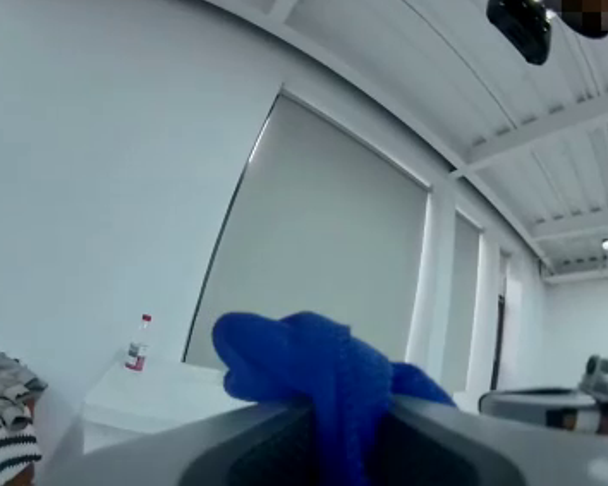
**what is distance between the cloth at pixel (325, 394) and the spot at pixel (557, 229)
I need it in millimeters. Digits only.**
3833

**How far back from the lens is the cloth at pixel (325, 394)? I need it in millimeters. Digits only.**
83

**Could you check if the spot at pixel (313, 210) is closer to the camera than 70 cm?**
No.

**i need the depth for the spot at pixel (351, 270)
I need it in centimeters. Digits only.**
168.7

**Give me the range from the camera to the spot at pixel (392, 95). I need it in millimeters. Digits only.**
1693

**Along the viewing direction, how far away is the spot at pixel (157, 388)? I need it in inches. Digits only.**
26.8

